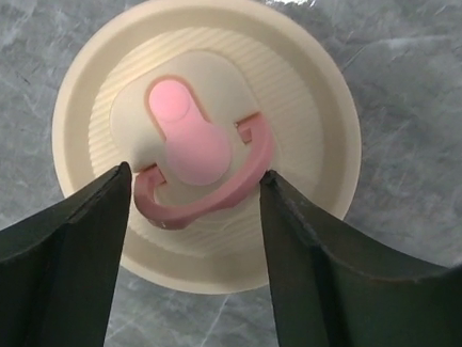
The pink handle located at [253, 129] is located 2.8 cm from the end effector's fingertips.
